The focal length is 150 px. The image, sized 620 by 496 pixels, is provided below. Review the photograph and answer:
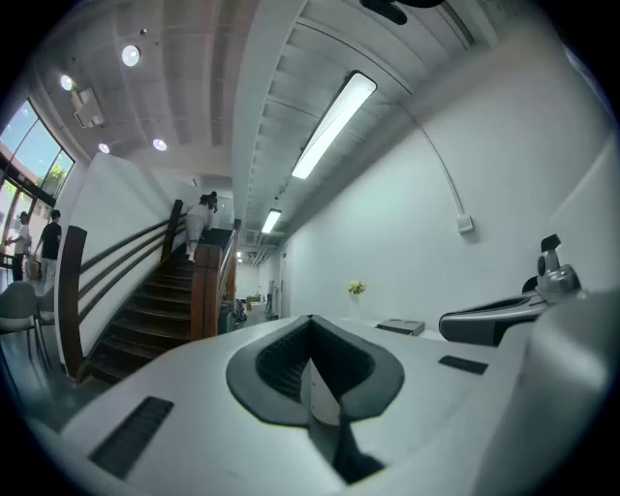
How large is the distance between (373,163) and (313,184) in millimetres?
1217

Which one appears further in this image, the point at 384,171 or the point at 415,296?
the point at 384,171

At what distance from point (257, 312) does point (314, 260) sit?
3.709 m

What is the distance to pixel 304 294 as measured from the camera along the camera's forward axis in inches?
102.47

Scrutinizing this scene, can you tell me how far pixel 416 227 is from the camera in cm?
87.5

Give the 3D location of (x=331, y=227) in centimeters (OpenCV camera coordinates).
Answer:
(30.9, -26.1, 195.8)

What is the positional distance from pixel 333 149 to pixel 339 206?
735 mm

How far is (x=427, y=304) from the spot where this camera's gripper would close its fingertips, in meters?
1.007

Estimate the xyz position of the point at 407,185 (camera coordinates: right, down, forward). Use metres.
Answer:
(0.748, -0.464, 0.945)

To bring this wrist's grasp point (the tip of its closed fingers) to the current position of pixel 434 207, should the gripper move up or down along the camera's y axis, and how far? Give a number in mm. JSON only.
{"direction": "up", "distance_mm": 301}

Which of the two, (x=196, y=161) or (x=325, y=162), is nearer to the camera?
(x=325, y=162)

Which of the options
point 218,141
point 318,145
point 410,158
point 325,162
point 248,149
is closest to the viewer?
point 410,158

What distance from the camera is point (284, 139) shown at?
148.0 centimetres

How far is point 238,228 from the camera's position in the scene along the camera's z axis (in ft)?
10.412

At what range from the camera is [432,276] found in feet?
2.406

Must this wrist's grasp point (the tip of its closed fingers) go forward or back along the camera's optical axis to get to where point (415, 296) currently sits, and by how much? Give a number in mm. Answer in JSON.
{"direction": "forward", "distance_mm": 710}

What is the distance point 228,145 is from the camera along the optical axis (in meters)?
2.258

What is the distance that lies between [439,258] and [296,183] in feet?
7.224

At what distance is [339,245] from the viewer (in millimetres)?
1751

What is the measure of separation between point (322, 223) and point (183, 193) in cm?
346.0

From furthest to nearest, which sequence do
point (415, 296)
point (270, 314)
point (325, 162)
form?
1. point (270, 314)
2. point (325, 162)
3. point (415, 296)

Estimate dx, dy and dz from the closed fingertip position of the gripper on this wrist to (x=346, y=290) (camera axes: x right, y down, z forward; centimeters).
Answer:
(39.7, 42.4, 141.5)

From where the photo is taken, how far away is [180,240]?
2.944 metres

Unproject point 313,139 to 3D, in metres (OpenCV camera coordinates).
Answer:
(0.038, -0.930, 1.099)

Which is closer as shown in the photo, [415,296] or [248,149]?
[415,296]

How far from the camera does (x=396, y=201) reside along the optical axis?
1037mm

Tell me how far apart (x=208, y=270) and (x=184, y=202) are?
347.2 centimetres
